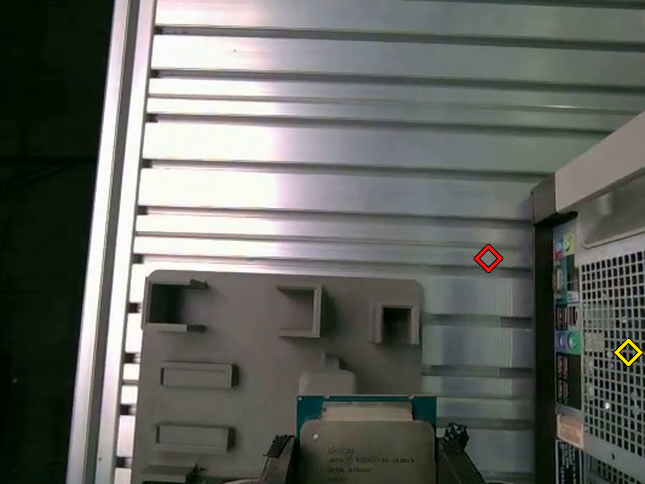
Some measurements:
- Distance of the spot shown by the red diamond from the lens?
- roughly 38.2 cm
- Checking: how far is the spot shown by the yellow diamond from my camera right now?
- roughly 26.0 cm
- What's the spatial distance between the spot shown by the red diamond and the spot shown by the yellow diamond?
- roughly 13.7 cm
